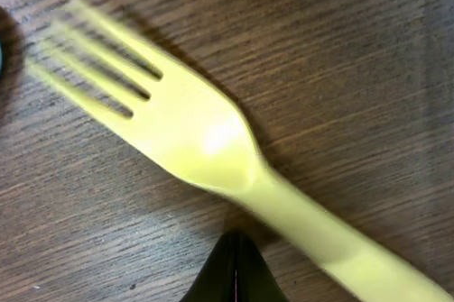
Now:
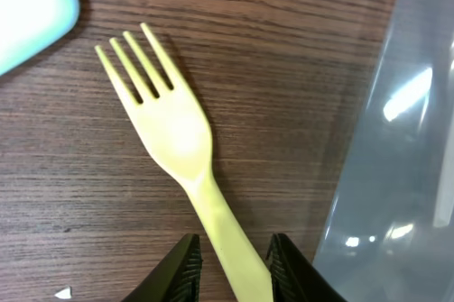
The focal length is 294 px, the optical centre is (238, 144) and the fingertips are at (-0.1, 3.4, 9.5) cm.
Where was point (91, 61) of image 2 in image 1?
[52, 91]
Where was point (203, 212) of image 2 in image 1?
[275, 221]
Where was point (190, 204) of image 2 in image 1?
[254, 217]
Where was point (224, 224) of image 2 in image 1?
[309, 228]
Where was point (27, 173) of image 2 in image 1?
[61, 243]
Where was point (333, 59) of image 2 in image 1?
out of view
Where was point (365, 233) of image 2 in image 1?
out of view
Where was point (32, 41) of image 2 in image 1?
out of view
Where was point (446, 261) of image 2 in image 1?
out of view
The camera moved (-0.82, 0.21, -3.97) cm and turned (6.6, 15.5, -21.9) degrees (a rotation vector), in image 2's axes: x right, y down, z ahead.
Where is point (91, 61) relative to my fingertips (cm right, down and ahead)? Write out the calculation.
In image 1: (52, 91)
Lens distortion: small
With the camera's turn undone = (52, 91) rotated by (-6.6, -15.5, 21.9) degrees = (-37, 21)
Disparity in x = -37 − 91 = -128 px
Pixels from centre = -37 − 238 = -275 px
Depth = (focal length × move right − pixels from centre × move ahead) ÷ disparity = (294 × (-0.82) − (-275) × (-3.97)) ÷ (-128) = (-241.08 − 1091.75) ÷ (-128) = -1332.83 ÷ (-128) = 10.4 cm
Right of the camera = (x − centre x) × depth ÷ focal length = (91 − 238) × 10.4 ÷ 294 = -5.2 cm
Down from the camera = (y − centre y) × depth ÷ focal length = (61 − 144) × 10.4 ÷ 294 = -2.9 cm
From the fingertips = (right, down, depth) − fingertips = (-5.2, -2.9, 10.4) − (-0.1, 3.4, 9.5) = (-5.1, -6.3, 0.9) cm
Between the fingers? no
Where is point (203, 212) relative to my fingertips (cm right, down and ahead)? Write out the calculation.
In image 1: (275, 221)
Lens distortion: small
With the camera's turn undone = (275, 221) rotated by (-6.6, -15.5, 21.9) degrees = (157, 253)
Disparity in x = 157 − 203 = -46 px
Pixels from centre = 157 − 238 = -81 px
Depth = (focal length × move right − pixels from centre × move ahead) ÷ disparity = (294 × (-0.82) − (-81) × (-3.97)) ÷ (-46) = (-241.08 − 321.57) ÷ (-46) = -562.65 ÷ (-46) = 12.2 cm
Right of the camera = (x − centre x) × depth ÷ focal length = (203 − 238) × 12.2 ÷ 294 = -1.5 cm
Down from the camera = (y − centre y) × depth ÷ focal length = (212 − 144) × 12.2 ÷ 294 = 2.8 cm
From the fingertips = (right, down, depth) − fingertips = (-1.5, 2.8, 12.2) − (-0.1, 3.4, 9.5) = (-1.4, -0.6, 2.7) cm
Between the fingers? no
